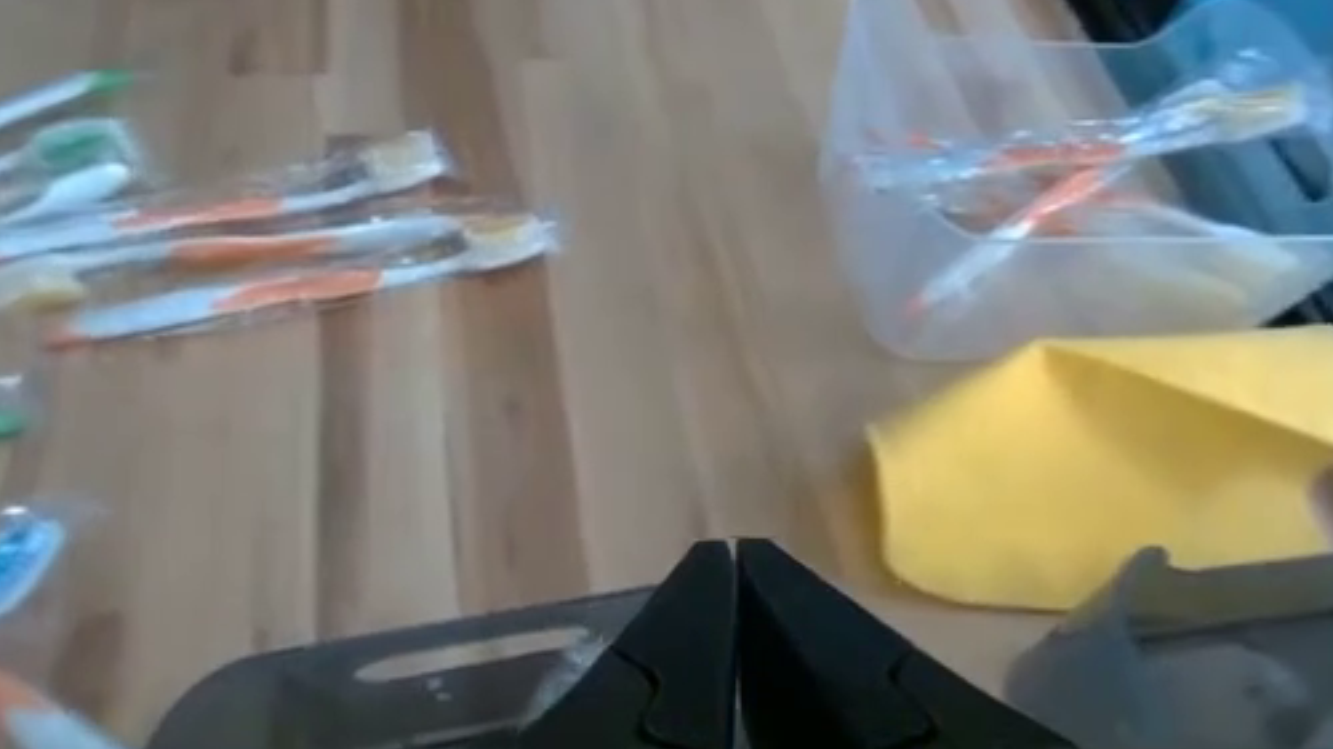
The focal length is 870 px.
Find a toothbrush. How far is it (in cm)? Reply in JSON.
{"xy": [179, 310], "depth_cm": 31.6}
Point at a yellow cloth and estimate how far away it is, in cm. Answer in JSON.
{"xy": [1115, 446], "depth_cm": 32.6}
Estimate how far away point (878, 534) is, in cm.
31.1
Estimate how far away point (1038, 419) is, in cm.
31.6
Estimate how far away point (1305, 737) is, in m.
0.290
